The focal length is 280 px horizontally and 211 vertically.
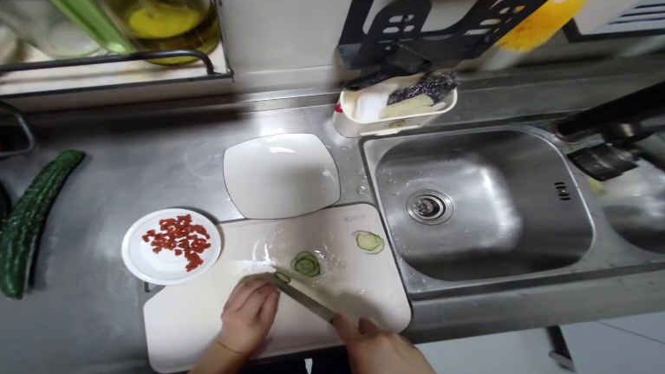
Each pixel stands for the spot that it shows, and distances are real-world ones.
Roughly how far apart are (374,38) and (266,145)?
0.232 metres

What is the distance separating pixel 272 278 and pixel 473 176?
0.571m

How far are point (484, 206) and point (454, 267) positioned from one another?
0.205 m

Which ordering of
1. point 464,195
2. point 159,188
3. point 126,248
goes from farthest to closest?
1. point 464,195
2. point 159,188
3. point 126,248

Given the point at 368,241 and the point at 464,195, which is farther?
the point at 464,195

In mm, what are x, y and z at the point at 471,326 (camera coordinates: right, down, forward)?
(217, 296, 492)

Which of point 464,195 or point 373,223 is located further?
point 464,195

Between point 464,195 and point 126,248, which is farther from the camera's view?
point 464,195

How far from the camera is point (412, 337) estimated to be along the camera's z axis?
1.570 ft

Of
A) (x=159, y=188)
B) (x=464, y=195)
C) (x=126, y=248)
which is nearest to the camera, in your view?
(x=126, y=248)

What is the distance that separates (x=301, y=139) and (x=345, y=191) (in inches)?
5.36

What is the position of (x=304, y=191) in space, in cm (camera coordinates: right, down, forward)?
(-4.7, 0.8, 43.7)

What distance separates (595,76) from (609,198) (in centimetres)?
36.9

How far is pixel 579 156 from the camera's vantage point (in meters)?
0.387

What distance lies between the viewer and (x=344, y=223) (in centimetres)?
45.6

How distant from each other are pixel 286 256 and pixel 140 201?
0.279 meters

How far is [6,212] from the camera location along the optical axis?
1.208 feet

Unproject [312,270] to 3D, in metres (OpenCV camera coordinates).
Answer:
(-0.034, 0.171, 0.427)

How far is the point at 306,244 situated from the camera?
0.438 m

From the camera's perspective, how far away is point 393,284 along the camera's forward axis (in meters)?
0.447

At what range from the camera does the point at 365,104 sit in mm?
442

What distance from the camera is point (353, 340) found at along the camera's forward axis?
0.295 m

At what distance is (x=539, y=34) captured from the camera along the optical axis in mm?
353
